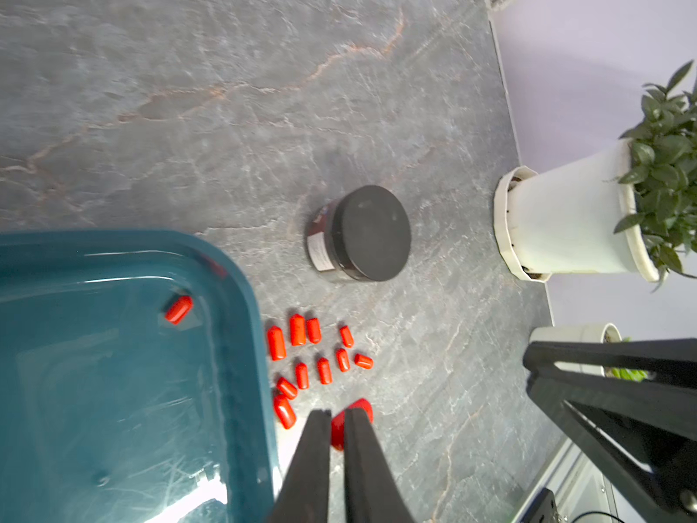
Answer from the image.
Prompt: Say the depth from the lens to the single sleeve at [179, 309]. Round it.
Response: Roughly 19 centimeters

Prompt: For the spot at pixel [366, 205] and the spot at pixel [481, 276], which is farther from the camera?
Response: The spot at pixel [481, 276]

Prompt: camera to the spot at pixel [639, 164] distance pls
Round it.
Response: Roughly 31 centimeters

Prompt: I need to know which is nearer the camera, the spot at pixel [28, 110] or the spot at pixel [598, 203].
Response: The spot at pixel [28, 110]

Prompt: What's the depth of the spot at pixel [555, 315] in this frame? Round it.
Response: Roughly 54 centimeters

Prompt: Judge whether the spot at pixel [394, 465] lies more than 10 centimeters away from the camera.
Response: Yes

